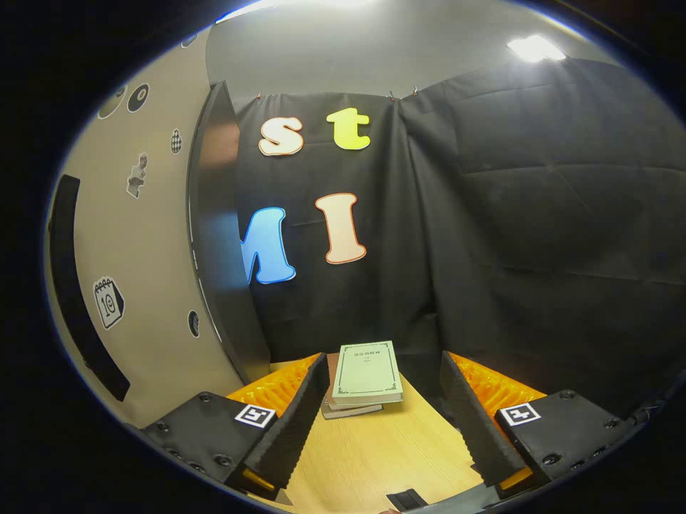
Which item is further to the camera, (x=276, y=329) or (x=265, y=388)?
(x=276, y=329)

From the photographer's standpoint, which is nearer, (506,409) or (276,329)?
(506,409)

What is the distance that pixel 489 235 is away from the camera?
659 mm

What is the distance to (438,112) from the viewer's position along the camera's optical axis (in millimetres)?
745

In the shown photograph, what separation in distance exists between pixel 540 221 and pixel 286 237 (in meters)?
0.871

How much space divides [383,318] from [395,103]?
4.104 feet

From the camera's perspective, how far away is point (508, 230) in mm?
593

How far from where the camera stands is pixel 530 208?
51.8 cm

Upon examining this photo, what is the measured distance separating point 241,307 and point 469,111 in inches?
42.47

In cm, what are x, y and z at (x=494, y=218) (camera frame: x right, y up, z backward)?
(49.9, 15.4, -62.7)

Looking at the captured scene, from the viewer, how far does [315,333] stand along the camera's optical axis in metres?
0.865

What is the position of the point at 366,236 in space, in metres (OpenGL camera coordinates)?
(0.095, 0.093, -0.911)

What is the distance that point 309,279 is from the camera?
0.859 meters

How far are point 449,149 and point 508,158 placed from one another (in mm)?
245

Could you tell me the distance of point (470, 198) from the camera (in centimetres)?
69.5

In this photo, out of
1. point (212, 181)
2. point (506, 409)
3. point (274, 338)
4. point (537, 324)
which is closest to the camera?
point (506, 409)

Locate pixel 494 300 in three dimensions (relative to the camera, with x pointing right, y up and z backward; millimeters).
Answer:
(523, -173, -657)

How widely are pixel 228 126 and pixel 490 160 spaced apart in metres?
0.824

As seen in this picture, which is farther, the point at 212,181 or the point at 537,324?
the point at 537,324

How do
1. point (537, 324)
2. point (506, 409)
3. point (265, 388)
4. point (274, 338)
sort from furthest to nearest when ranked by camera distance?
point (274, 338) > point (537, 324) > point (265, 388) > point (506, 409)

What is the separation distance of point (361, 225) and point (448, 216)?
1.135ft

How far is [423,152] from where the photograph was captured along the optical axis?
0.854 meters

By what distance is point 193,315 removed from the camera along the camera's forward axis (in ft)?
0.909
